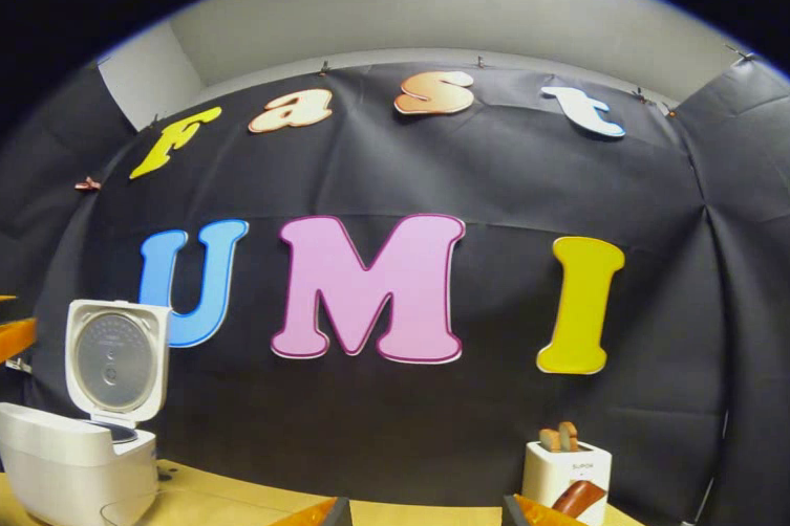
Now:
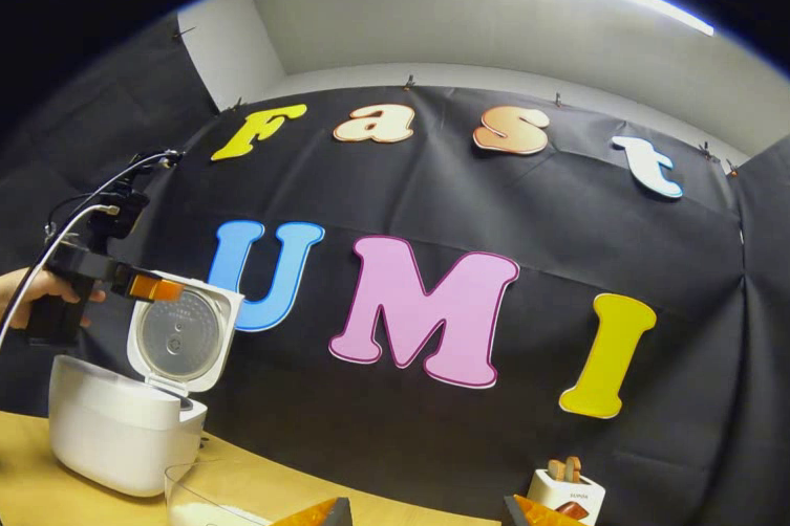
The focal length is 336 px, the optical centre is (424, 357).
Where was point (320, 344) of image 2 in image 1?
[262, 345]
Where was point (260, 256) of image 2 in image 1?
[187, 264]
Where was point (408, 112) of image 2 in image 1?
[325, 94]
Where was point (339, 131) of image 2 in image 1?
[254, 124]
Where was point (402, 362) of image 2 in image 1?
[353, 348]
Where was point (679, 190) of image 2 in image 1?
[620, 129]
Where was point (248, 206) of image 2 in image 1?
[169, 216]
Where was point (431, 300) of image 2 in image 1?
[372, 274]
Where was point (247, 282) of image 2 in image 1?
[177, 294]
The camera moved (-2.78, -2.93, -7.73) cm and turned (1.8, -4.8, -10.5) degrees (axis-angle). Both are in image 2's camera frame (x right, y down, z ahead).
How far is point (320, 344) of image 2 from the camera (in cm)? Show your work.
Match in image 1: (262, 345)
Lens distortion: too large to triangulate
Estimated depth ≈ 70.0 cm
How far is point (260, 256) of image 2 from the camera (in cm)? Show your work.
Match in image 1: (187, 264)
Lens distortion: too large to triangulate
Estimated depth ≈ 69.4 cm
